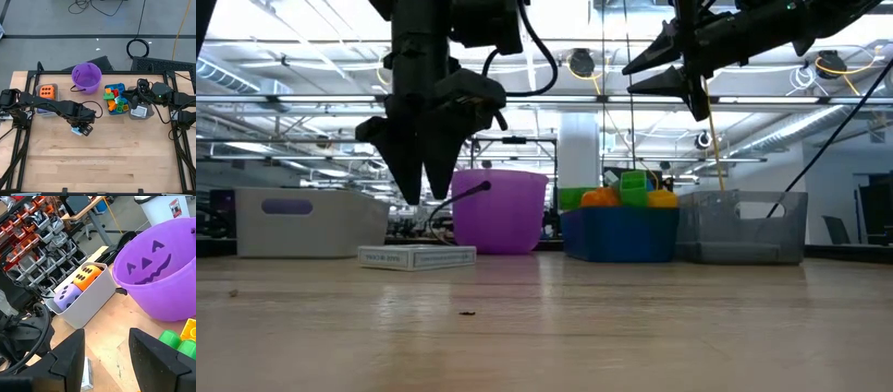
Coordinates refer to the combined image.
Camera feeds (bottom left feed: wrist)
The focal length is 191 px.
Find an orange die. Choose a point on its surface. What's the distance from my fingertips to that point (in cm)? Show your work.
Where the fingertips would meet: at (106, 336), depth ≈ 10.9 cm
Orange die: at (87, 275), depth ≈ 54.6 cm
Ahead = object depth - fingertip depth = 54.6 - 10.9 = 43.7 cm
Right of the fingertips ≈ -1.2 cm
Down from the fingertips ≈ -9.8 cm
Total distance = sqrt(ahead^2 + right^2 + down^2) = sqrt(43.7^2 + (-1.2)^2 + (-9.8)^2) = 44.8 cm
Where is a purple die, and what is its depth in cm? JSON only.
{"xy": [65, 297], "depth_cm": 53.7}
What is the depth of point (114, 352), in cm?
41.2
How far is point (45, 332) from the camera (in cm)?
28.4
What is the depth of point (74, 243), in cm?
237.2
